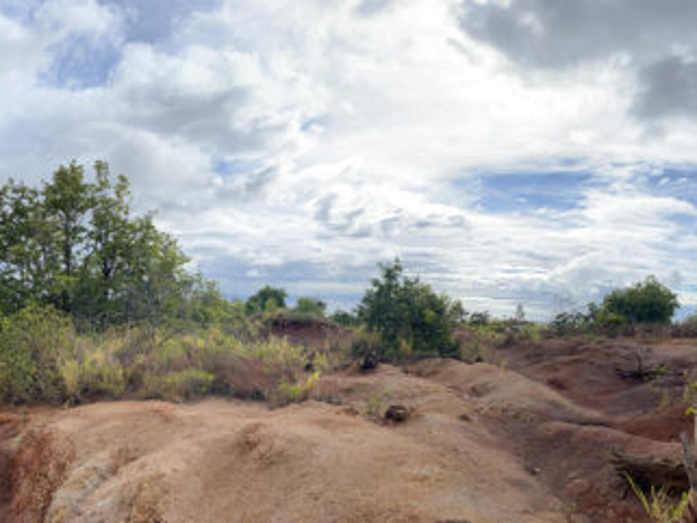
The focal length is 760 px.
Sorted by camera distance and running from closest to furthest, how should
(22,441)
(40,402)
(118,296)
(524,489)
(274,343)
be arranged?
(524,489) < (22,441) < (40,402) < (274,343) < (118,296)

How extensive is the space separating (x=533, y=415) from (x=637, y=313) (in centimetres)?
3110

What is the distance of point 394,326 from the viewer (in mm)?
28915

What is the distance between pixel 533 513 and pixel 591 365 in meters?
19.8

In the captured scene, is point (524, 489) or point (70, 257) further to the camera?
point (70, 257)

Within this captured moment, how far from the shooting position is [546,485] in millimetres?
8585

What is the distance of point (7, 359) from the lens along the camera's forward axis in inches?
483

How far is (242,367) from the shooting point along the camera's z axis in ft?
48.5

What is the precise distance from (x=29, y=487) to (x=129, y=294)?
12.3 meters

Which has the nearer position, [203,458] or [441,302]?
[203,458]

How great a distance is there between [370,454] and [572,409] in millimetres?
7182

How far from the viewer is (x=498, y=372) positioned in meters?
22.9

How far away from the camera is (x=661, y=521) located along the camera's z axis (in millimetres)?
6974

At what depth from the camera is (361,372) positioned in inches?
774

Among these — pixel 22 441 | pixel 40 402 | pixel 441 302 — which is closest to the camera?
pixel 22 441

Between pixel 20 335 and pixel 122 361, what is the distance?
6.57 ft

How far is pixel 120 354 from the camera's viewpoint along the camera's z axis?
46.5 ft

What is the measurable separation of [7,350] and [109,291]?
7901 mm

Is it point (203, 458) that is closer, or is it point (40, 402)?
point (203, 458)

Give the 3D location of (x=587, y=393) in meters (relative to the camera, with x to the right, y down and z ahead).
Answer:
(5.26, 3.30, 22.29)

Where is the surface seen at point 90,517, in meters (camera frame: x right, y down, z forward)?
(-2.61, 2.68, 7.49)

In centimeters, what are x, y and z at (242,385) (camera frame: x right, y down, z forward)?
(-190, 217, 1347)

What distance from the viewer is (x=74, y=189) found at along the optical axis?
2114 cm
